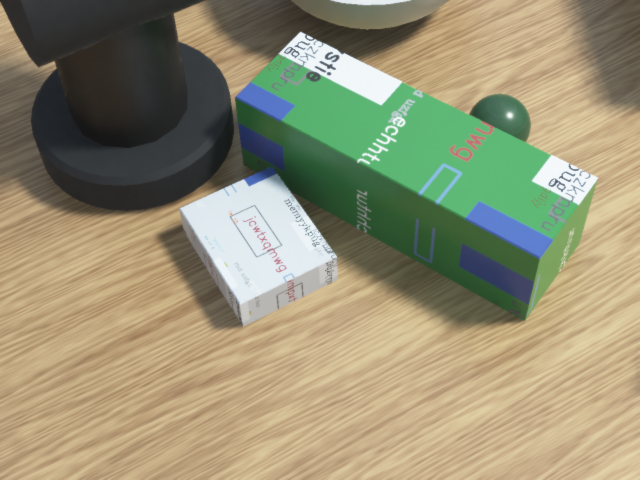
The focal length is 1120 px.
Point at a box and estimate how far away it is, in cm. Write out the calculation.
Pixel: (259, 245)
Endpoints: (225, 188), (295, 300)
Apparent span = √((295 − 225)² + (300 − 188)²) = 132 px
Real span ≈ 8.7 cm
Depth = focal length × real span / apparent span = 1120 × 8.7 / 132 = 73.8 cm
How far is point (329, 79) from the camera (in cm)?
71.7
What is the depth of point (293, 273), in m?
0.68
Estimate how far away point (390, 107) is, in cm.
70.2
